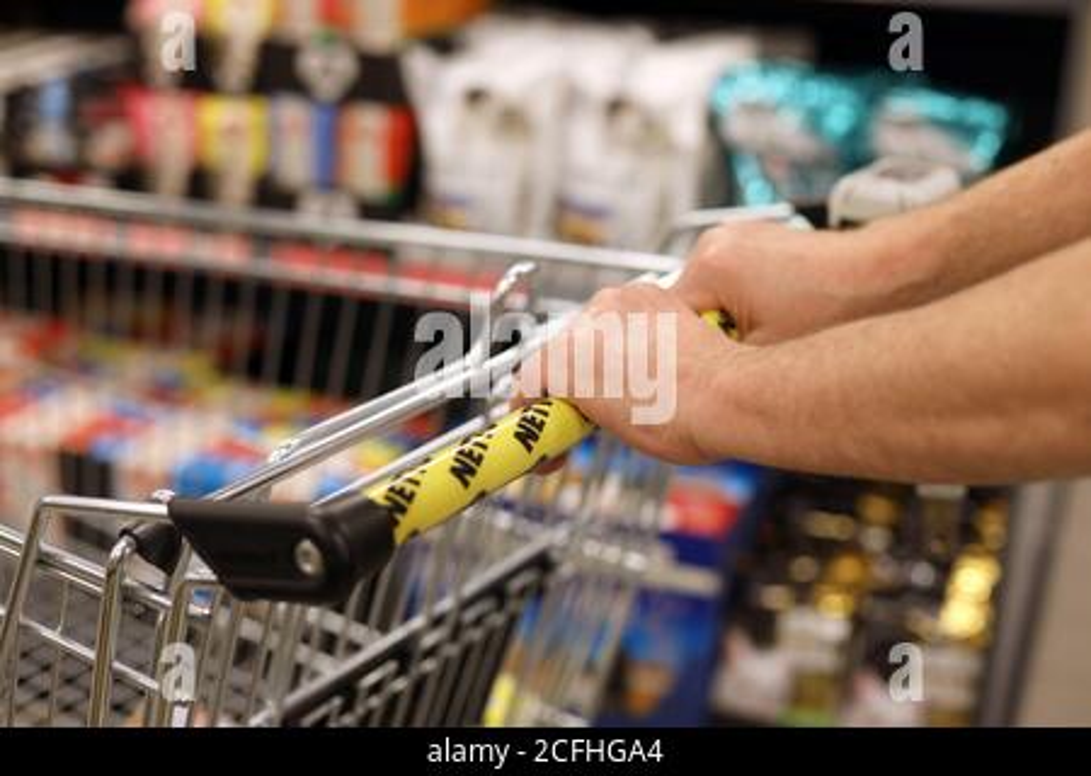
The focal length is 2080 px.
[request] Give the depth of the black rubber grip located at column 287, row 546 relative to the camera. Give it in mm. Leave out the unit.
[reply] 1091
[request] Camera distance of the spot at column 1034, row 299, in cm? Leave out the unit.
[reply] 112.5
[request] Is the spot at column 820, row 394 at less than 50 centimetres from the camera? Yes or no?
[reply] No
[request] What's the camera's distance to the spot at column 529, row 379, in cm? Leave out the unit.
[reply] 131.5
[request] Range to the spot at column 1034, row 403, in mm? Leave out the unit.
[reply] 1125
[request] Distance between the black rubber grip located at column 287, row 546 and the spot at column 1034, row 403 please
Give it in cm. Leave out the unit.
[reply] 40.7
